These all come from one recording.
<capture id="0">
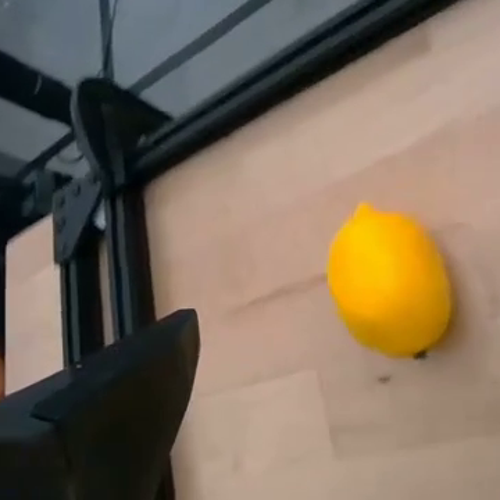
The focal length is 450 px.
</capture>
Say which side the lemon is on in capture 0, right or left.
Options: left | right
right

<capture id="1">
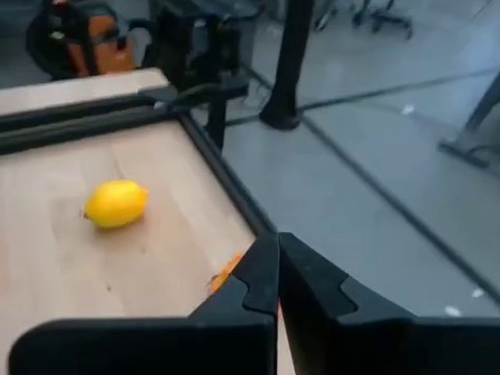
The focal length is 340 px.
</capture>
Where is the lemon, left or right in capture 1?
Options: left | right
left

